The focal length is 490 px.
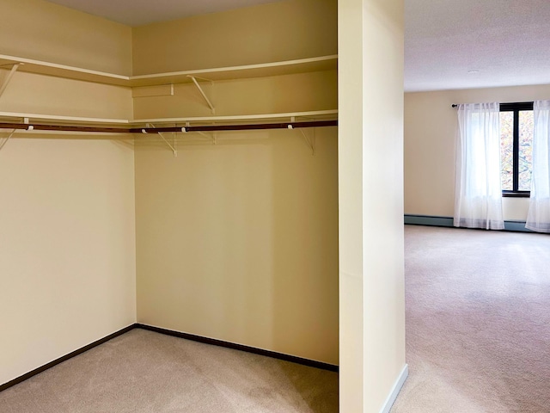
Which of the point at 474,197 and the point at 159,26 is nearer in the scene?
the point at 159,26

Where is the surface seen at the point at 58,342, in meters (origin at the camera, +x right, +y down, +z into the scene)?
(-1.47, 0.93, 3.31)

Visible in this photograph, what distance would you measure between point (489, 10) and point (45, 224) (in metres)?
3.61

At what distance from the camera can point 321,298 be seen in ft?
10.5

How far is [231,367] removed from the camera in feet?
10.6

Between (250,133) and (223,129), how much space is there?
214 mm

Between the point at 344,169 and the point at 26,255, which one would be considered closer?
the point at 344,169

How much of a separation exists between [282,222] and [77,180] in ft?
4.81

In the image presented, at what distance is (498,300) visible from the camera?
15.2 feet

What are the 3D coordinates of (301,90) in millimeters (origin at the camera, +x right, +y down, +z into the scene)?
(173, -761, 3209)

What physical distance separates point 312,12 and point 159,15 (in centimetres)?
113

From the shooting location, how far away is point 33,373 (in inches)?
123

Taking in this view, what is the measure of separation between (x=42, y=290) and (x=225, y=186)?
140 cm

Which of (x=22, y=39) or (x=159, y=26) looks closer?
(x=22, y=39)

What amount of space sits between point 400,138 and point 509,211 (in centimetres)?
653

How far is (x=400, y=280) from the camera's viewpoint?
3010mm

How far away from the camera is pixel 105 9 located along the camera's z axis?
3328 mm

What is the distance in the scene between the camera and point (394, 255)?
9.36ft

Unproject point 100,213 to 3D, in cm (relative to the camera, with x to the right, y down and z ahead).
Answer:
(-130, 5, 361)

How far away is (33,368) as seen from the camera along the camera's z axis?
3.13 m

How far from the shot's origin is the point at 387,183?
2.70 meters

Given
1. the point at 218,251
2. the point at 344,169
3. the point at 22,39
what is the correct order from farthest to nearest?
the point at 218,251
the point at 22,39
the point at 344,169

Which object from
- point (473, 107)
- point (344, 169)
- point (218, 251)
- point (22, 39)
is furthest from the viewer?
point (473, 107)
